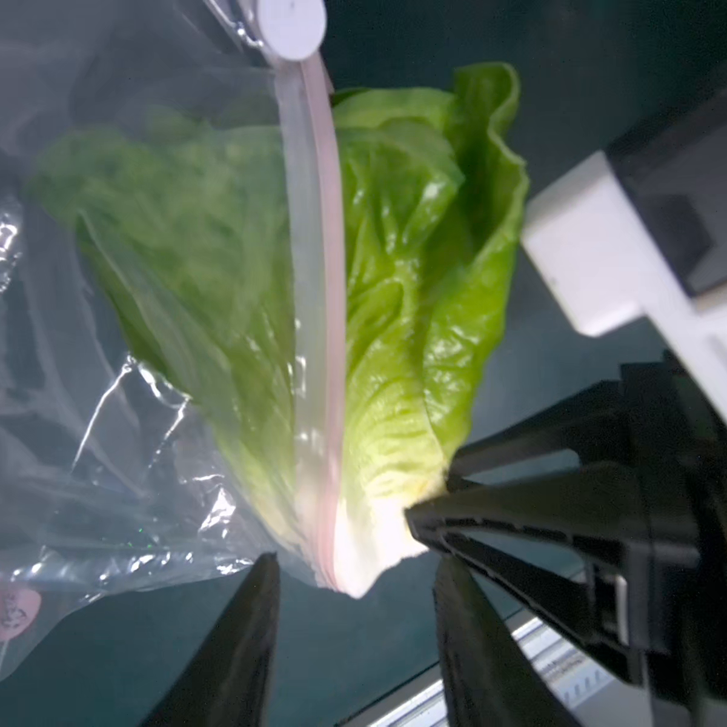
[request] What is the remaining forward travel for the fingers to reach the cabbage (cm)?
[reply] 3.3
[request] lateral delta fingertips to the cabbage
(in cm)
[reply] left by 4.3
